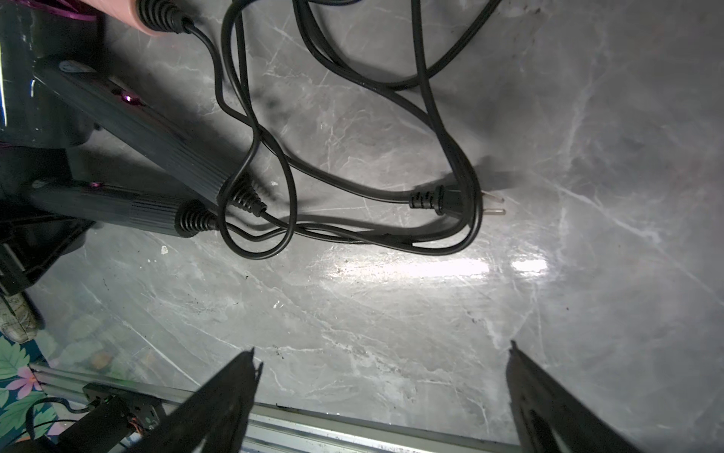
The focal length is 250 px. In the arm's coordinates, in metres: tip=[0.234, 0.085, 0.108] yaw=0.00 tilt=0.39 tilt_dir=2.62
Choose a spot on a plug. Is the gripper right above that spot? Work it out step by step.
Plug: pixel (442, 200)
Spot straight below the gripper: (420, 257)
Offset right in the picture ≈ 0.013 m
Offset up in the picture ≈ 0.042 m
Picture right, in the arm's axes = (cos(yaw), sin(yaw)) = (cos(0.00), sin(0.00)) = (1.000, 0.000)
Picture up, in the arm's axes = (-sin(yaw), cos(yaw)) = (0.000, 1.000)
Move = offset right * picture right + offset up * picture up = 0.013 * (1.000, 0.000) + 0.042 * (0.000, 1.000) = (0.013, 0.042) m
Target = tip + move = (0.234, 0.085) + (0.013, 0.042) = (0.247, 0.127) m
Distance to move = sqrt(0.013^2 + 0.042^2) = 0.044 m
Lined up (within 0.02 m)? 0.044 >= 0.02, so no
